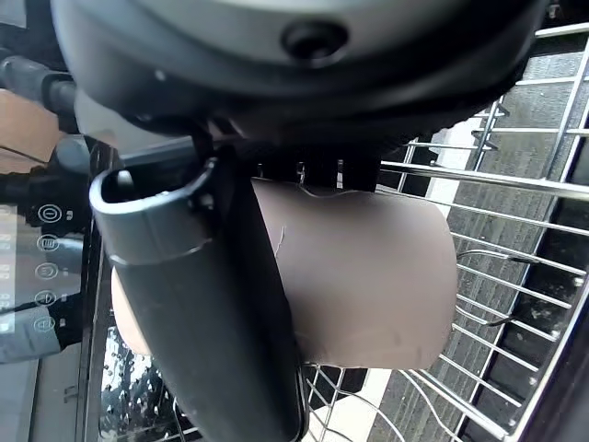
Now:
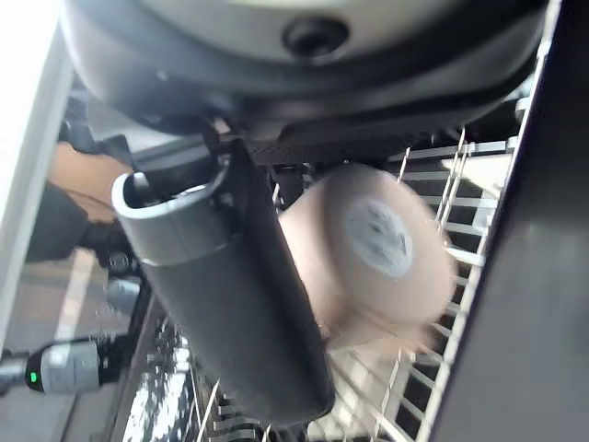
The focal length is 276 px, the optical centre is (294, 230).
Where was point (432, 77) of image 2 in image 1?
on the gripper
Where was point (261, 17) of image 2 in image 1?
on the gripper
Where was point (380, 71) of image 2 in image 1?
on the gripper
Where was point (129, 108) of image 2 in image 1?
on the gripper
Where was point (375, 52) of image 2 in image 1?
on the gripper
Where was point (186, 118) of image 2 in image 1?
on the gripper
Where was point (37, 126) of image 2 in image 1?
out of view
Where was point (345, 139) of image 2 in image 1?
on the gripper
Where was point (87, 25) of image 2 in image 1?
on the gripper
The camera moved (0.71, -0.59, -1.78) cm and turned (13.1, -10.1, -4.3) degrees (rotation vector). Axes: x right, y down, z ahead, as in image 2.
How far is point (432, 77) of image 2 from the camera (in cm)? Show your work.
Match in image 1: it moves with the camera, so can't triangulate
Estimated depth: about 5.5 cm
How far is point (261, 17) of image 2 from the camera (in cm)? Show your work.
Match in image 1: it moves with the camera, so can't triangulate
Estimated depth: about 4.6 cm
